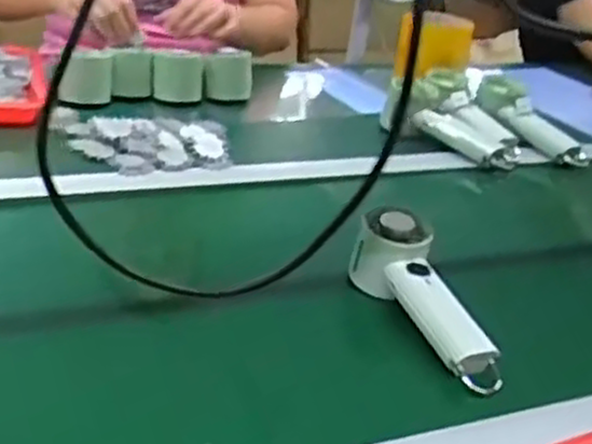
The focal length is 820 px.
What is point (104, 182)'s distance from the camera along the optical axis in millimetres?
904

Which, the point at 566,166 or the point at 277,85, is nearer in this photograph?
the point at 566,166

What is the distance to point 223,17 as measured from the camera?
1.118 m

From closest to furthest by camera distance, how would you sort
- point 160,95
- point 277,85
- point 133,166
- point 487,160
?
1. point 133,166
2. point 487,160
3. point 160,95
4. point 277,85

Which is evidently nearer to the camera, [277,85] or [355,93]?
[355,93]

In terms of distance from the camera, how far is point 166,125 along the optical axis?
3.161 ft

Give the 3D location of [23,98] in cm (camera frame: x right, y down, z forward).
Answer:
(-33.7, -15.2, 101.8)

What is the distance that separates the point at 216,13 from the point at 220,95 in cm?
11.0

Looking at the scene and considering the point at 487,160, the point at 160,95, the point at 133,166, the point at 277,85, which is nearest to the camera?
the point at 133,166

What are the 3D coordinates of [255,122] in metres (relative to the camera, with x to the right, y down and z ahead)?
(-0.074, -0.181, 1.493)

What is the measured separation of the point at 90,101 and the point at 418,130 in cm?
43.5

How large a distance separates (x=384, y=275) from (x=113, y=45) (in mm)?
588

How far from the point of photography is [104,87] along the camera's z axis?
107.6 cm

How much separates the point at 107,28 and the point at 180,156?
0.286 meters

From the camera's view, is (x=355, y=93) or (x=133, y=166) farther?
(x=355, y=93)

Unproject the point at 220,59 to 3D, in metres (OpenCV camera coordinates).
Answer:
(-0.102, -0.220, 1.117)

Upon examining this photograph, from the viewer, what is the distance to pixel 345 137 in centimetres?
119.7

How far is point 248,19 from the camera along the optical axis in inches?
55.71

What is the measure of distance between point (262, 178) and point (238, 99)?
0.825ft

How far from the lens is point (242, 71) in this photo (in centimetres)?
111.8

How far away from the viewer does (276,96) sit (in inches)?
56.80

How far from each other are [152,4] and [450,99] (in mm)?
532

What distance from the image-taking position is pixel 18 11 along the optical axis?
3.824 feet
